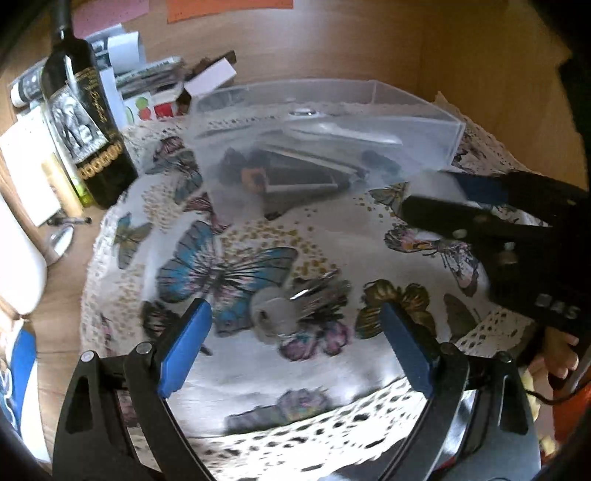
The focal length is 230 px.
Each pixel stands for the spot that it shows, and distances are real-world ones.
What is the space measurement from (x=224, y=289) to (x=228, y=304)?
10 mm

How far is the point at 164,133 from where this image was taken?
23.5 cm

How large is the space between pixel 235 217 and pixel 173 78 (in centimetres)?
21.1

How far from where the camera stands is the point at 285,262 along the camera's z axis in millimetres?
145

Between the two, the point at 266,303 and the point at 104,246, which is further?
the point at 104,246

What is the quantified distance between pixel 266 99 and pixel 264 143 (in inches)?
6.91

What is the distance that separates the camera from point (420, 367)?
0.207 feet

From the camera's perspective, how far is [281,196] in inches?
6.65

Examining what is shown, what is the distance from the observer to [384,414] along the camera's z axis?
81 millimetres

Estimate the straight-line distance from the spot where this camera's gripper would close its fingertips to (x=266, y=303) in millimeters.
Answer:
17

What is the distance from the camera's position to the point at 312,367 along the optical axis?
0.102 meters

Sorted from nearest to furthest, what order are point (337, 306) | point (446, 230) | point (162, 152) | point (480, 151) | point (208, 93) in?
point (446, 230)
point (337, 306)
point (208, 93)
point (162, 152)
point (480, 151)

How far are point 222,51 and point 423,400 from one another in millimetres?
465

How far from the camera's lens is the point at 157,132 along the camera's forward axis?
0.228 meters

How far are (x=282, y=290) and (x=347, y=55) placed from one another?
0.439m

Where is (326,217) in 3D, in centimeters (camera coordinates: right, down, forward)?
(2.3, -1.6, 16.9)

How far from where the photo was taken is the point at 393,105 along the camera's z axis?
0.247 meters

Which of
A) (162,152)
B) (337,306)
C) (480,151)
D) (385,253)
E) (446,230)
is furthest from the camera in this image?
(480,151)

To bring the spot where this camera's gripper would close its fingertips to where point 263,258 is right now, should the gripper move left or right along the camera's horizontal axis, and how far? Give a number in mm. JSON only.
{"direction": "left", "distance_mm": 21}

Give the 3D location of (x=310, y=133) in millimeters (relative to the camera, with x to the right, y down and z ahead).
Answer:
(9, -66, 131)

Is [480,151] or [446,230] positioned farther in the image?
[480,151]

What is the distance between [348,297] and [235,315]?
6.7 centimetres

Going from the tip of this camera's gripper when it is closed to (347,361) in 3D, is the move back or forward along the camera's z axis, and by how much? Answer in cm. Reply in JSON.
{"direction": "back", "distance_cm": 2.7}

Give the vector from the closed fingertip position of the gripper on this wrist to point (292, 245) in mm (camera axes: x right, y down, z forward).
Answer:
(-2, -30, 23)

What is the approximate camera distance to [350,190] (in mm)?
188

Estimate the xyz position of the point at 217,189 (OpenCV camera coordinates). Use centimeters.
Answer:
(-5.2, -3.3, 14.2)

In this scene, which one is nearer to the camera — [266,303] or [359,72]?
[266,303]
